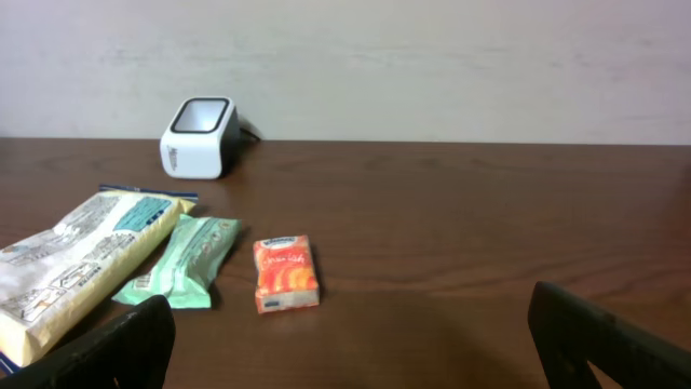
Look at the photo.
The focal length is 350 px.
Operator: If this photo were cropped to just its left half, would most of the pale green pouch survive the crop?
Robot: yes
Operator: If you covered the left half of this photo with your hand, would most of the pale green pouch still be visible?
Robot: no
